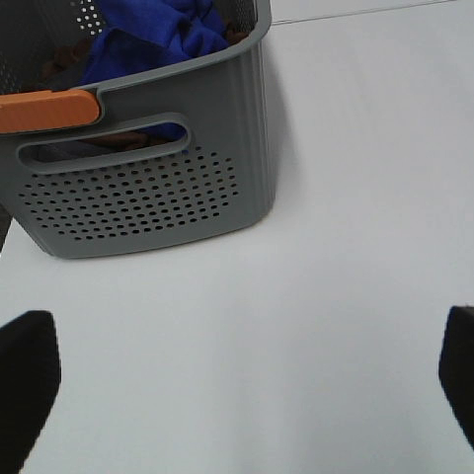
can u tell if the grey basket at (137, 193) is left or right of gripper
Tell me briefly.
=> Left, as far as I can tell.
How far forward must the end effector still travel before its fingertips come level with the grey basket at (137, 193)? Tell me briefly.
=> 26.8 cm from the fingertips.
